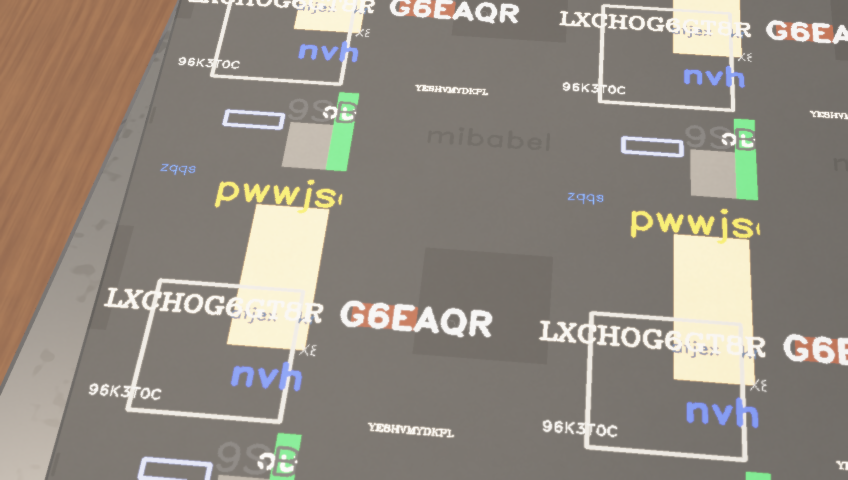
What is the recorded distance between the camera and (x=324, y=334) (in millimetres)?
272

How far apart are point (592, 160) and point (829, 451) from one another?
75mm

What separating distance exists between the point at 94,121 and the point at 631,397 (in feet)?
4.089

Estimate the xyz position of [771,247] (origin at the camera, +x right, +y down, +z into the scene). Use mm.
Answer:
(66, 1, 283)

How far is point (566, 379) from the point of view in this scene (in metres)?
0.266

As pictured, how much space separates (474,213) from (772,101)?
0.222 feet

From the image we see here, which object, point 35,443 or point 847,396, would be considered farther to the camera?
point 35,443

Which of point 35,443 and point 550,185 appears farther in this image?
point 35,443

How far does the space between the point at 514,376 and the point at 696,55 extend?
3.49 inches

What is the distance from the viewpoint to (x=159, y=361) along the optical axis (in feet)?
0.883

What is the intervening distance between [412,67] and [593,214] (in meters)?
0.053

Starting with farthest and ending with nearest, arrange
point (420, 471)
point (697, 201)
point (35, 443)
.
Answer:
point (35, 443) → point (697, 201) → point (420, 471)

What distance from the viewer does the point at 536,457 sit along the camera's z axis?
0.842ft

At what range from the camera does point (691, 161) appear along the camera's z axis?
29.6 centimetres

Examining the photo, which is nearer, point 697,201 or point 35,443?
point 697,201

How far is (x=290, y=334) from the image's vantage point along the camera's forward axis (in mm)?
272

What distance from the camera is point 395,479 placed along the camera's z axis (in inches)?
10.01

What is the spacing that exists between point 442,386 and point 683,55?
96 mm

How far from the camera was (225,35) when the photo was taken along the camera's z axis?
1.044 feet

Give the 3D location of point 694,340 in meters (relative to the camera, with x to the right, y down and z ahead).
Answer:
(0.049, 0.018, 0.271)

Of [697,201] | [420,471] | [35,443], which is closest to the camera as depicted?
[420,471]

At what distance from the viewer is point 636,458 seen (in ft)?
0.840

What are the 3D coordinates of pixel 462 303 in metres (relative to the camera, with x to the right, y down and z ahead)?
(0.007, 0.012, 0.276)
